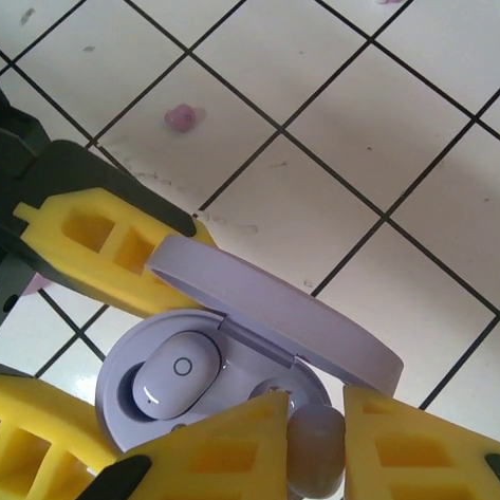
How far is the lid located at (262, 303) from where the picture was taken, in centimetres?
Roughly 7.9 cm from the viewpoint.
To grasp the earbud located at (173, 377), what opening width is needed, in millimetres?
Around 15 mm across.
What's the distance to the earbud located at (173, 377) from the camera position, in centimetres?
Depth: 9.4 cm.
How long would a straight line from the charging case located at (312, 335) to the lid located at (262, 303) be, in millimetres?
12 mm
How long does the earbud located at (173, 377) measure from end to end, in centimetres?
around 2.2 cm
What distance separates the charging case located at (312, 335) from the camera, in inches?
That's 3.2 in.
